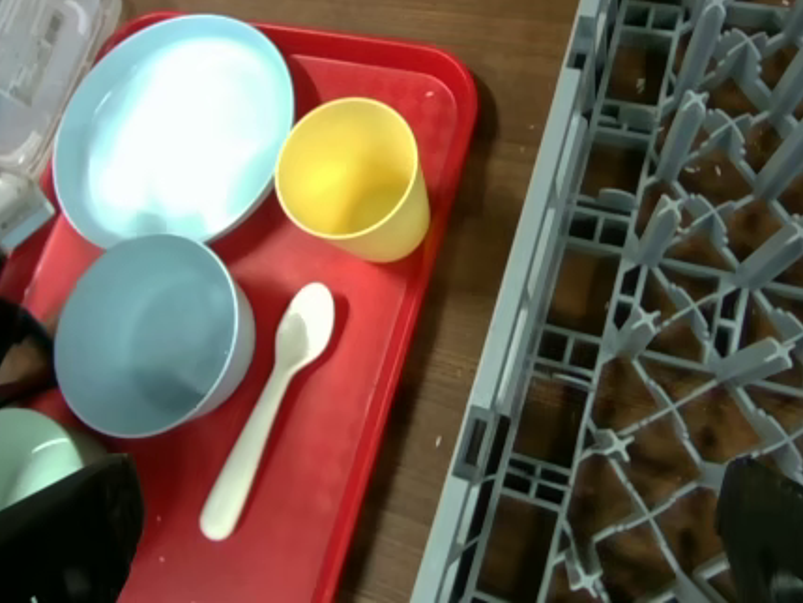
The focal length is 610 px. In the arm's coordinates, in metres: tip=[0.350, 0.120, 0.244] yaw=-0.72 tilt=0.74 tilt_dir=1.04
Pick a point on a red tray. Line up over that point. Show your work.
Red tray: pixel (276, 564)
Going straight down, the gripper lands at: (508, 461)
Offset right in the image ≈ -0.131 m
Offset up in the image ≈ -0.057 m
Image right, in the arm's axes = (cos(yaw), sin(yaw)) = (cos(-0.72), sin(-0.72)) = (0.752, -0.659)
Image up, in the arm's axes = (-sin(yaw), cos(yaw)) = (0.659, 0.752)
Move = offset right * image right + offset up * image up = -0.131 * (0.752, -0.659) + (-0.057) * (0.659, 0.752) = (-0.136, 0.043) m
New position = tip + move = (0.350, 0.120) + (-0.136, 0.043) = (0.214, 0.163) m
Length of the move = sqrt((-0.136)^2 + 0.043^2) = 0.143 m
Lined up before the move (within 0.02 m)? 0.143 >= 0.02, so no
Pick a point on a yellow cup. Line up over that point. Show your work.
Yellow cup: pixel (350, 190)
Going straight down, the gripper lands at: (508, 461)
Offset right in the image ≈ -0.089 m
Offset up in the image ≈ 0.155 m
Image right, in the arm's axes = (cos(yaw), sin(yaw)) = (cos(-0.72), sin(-0.72)) = (0.752, -0.659)
Image up, in the arm's axes = (-sin(yaw), cos(yaw)) = (0.659, 0.752)
Move = offset right * image right + offset up * image up = -0.089 * (0.752, -0.659) + 0.155 * (0.659, 0.752) = (0.035, 0.175) m
New position = tip + move = (0.350, 0.120) + (0.035, 0.175) = (0.385, 0.295) m
Length of the move = sqrt(0.035^2 + 0.175^2) = 0.178 m
Lined up before the move (within 0.02 m)? 0.178 >= 0.02, so no
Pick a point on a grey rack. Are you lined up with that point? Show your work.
Grey rack: pixel (766, 304)
Going straight down, the gripper lands at: (508, 461)
Offset right in the image ≈ 0.135 m
Offset up in the image ≈ 0.078 m
Image right, in the arm's axes = (cos(yaw), sin(yaw)) = (cos(-0.72), sin(-0.72)) = (0.752, -0.659)
Image up, in the arm's axes = (-sin(yaw), cos(yaw)) = (0.659, 0.752)
Move = offset right * image right + offset up * image up = 0.135 * (0.752, -0.659) + 0.078 * (0.659, 0.752) = (0.153, -0.030) m
New position = tip + move = (0.350, 0.120) + (0.153, -0.030) = (0.503, 0.090) m
Length of the move = sqrt(0.153^2 + (-0.030)^2) = 0.156 m
Lined up (within 0.02 m)? 0.156 >= 0.02, so no
